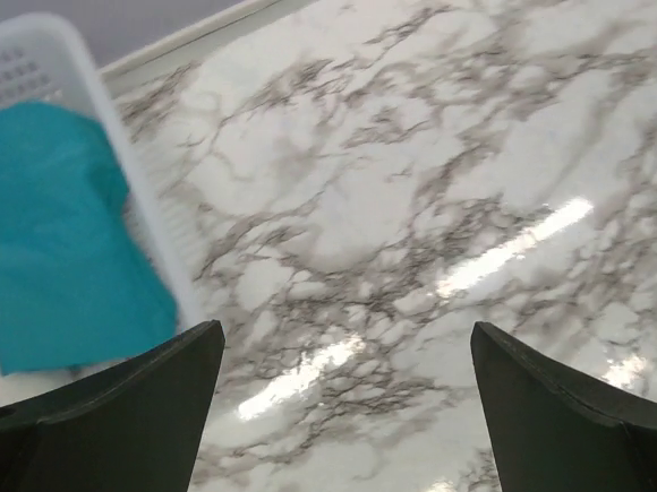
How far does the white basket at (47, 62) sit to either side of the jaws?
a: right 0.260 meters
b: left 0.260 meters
b: left 0.260 meters
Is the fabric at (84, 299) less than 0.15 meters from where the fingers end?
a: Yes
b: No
b: No
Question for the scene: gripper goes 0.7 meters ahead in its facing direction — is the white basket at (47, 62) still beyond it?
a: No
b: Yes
a: No
